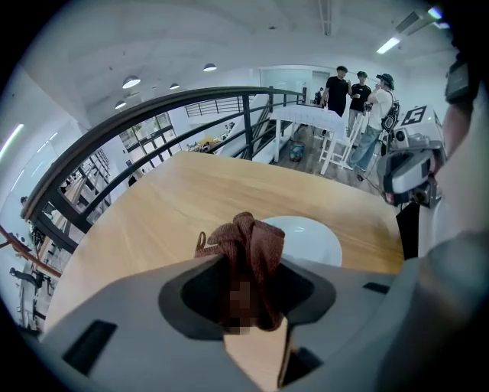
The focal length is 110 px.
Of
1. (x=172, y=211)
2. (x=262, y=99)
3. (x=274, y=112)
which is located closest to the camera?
(x=172, y=211)

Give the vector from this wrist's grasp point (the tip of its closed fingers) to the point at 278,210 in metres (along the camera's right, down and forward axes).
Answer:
(0.057, -0.028, 0.107)

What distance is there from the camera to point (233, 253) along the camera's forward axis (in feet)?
0.302

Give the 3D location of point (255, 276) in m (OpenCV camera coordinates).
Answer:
(0.010, 0.070, 0.089)

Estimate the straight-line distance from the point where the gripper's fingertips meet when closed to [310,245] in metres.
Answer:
0.105

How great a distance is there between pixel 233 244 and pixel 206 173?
0.932 feet

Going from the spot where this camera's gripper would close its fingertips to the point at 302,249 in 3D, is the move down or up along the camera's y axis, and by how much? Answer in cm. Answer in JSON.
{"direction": "down", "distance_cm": 2.6}

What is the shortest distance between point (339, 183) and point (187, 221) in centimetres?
37.5

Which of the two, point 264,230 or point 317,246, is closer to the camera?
point 264,230

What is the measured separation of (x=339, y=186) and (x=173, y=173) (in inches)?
19.79

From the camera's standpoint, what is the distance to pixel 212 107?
15.493ft

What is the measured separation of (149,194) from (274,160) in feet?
5.458

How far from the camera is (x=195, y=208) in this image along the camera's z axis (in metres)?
0.238

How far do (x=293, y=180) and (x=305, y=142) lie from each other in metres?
2.423

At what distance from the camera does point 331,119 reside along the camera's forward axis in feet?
2.889

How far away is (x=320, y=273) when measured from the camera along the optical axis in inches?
2.31

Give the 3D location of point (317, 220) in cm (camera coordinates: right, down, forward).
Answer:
(13.5, 4.4, 19.1)

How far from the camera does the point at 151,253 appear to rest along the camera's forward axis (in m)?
0.169

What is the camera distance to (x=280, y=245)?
0.088 metres

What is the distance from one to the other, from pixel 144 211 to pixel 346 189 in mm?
525

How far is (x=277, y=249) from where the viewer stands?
0.284 feet

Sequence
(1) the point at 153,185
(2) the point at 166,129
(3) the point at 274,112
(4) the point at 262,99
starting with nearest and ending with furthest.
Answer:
(1) the point at 153,185
(3) the point at 274,112
(4) the point at 262,99
(2) the point at 166,129

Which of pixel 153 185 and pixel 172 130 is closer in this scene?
pixel 153 185

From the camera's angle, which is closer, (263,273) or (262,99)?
(263,273)

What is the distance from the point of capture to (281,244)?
0.088 m

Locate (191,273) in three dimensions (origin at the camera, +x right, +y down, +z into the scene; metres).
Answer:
(-0.035, 0.051, 0.065)

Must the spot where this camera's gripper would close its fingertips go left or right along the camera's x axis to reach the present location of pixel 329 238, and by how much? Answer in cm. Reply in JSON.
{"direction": "right", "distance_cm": 12.6}
